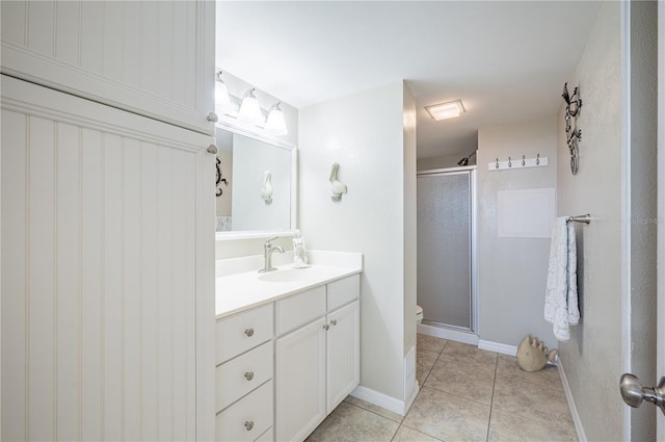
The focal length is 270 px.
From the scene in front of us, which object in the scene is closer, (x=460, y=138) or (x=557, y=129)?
(x=557, y=129)

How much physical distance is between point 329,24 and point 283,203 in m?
1.26

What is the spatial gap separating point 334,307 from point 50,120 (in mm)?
1485

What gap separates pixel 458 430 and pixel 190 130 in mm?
2119

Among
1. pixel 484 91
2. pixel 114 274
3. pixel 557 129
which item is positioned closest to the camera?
pixel 114 274

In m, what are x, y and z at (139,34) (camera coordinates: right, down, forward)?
(-0.52, -0.50, 0.73)

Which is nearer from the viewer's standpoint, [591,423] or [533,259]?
[591,423]

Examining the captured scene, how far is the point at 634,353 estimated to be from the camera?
0.70 metres

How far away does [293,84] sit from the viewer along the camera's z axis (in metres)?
1.89

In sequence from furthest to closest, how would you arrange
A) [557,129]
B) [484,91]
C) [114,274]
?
[557,129] → [484,91] → [114,274]

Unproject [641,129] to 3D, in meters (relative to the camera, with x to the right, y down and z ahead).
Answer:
(0.84, -0.25, 0.74)

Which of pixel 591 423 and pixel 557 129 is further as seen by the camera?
pixel 557 129

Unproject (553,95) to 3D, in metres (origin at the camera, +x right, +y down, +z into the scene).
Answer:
(1.66, -0.94, 2.04)

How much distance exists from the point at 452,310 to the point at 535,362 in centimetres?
85

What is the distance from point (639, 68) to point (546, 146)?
2083 millimetres

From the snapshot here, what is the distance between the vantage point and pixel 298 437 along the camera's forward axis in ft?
4.61

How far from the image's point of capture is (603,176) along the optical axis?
4.05 feet

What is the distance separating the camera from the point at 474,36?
4.58 feet

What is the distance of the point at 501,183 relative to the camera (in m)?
2.68

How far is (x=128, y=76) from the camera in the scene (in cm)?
71

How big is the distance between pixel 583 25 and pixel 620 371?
1.56m

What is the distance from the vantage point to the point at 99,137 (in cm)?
67

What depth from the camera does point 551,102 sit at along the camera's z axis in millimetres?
2162
